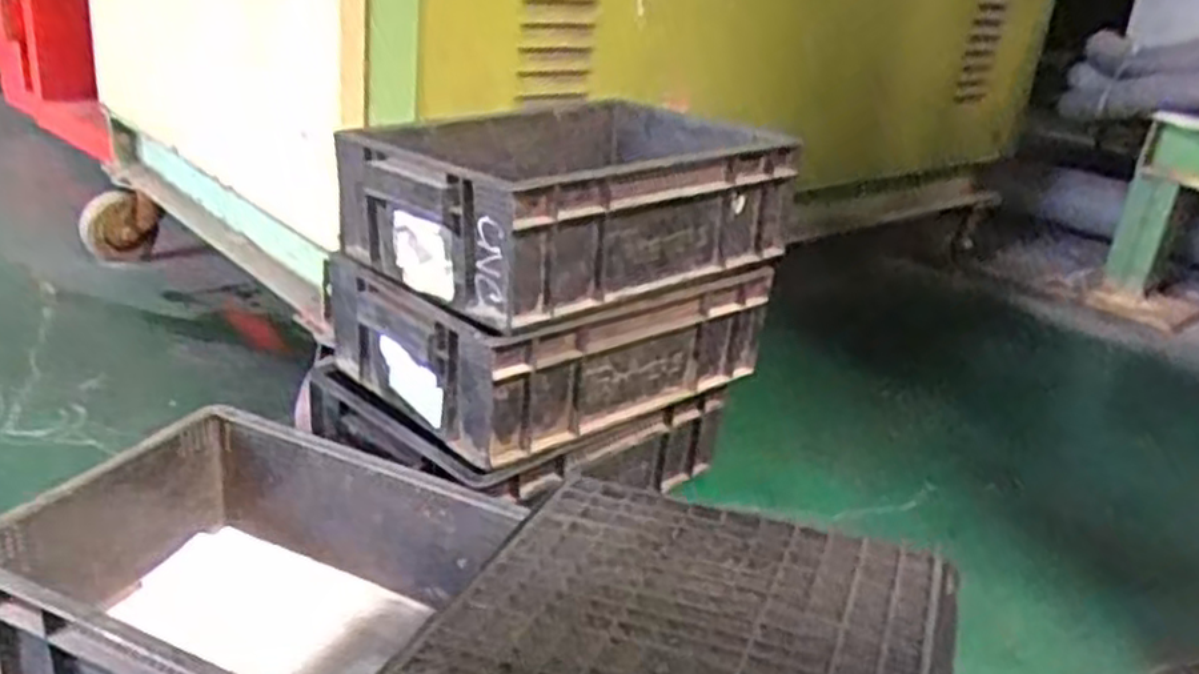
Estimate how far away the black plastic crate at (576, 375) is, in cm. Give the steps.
Endpoints: (335, 358), (754, 369)
True size: about 39.4 cm
Apparent size = sqrt((754 - 335)^2 + (369 - 358)^2) = 419 px
Focal length: about 990 px
Depth = focal length * true size / apparent size = 990 * 39.4 / 419 = 93.1 cm
